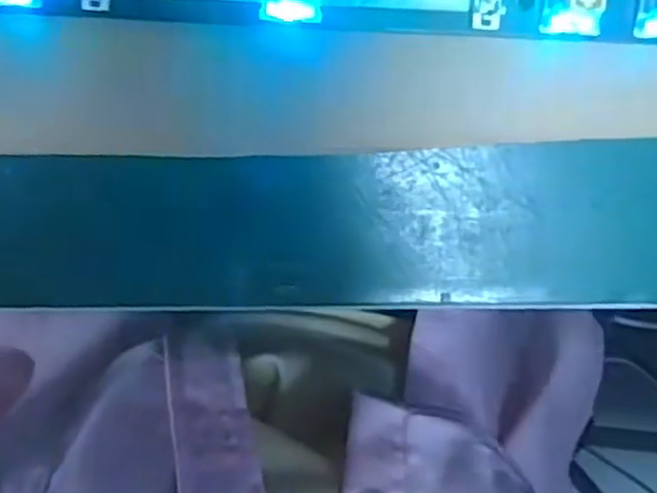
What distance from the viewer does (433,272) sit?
26.2 centimetres

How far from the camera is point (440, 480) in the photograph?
28.5cm

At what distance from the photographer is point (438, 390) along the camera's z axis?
1.235 ft

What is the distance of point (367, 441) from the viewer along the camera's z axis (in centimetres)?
28.6

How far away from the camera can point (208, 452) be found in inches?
9.81

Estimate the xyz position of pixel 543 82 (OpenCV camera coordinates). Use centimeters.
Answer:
(5.9, -4.7, 20.0)

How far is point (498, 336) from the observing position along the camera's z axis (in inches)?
16.66

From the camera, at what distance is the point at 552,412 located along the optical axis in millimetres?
403

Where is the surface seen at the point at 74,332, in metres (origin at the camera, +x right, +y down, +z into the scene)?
(-0.131, 0.043, 0.364)

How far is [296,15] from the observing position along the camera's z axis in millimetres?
175

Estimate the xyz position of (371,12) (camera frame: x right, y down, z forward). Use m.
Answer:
(0.011, -0.061, 0.178)

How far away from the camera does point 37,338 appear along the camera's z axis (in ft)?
1.19
